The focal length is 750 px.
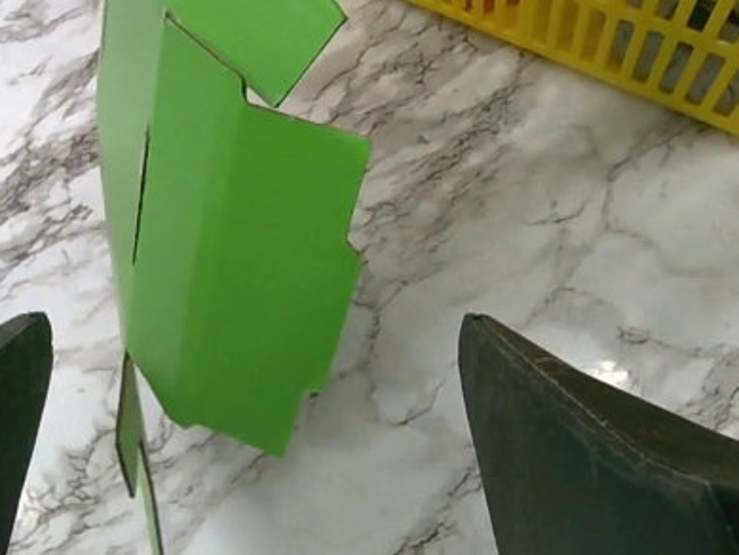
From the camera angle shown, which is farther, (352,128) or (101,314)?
(352,128)

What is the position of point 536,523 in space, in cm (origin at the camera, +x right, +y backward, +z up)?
(2.3, -11.0, -3.5)

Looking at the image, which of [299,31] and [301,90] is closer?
[299,31]

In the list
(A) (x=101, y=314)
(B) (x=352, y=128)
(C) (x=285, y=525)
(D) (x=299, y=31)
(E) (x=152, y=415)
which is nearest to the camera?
(D) (x=299, y=31)

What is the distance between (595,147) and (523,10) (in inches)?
3.25

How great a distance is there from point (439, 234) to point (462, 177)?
0.123 ft

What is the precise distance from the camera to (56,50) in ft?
1.591

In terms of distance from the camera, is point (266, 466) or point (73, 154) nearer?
point (266, 466)

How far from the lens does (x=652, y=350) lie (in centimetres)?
35.7

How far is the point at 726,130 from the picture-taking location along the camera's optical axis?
395 mm

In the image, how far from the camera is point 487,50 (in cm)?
44.7

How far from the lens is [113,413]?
36.3cm

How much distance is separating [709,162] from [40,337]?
35.9 cm

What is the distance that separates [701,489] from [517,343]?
0.059m

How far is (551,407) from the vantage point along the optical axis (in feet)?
0.335

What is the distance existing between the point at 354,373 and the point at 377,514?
6.6 cm

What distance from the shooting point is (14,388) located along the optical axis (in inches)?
4.86

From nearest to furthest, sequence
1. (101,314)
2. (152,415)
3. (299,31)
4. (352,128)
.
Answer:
(299,31) < (152,415) < (101,314) < (352,128)

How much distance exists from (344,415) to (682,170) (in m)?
0.214

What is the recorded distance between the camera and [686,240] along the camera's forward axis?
38.0 centimetres

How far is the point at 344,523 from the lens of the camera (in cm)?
33.2

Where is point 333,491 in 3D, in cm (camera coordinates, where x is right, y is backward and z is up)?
(-1.7, -33.8, -9.5)

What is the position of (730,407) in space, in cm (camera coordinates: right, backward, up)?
(15.5, -34.3, -5.6)
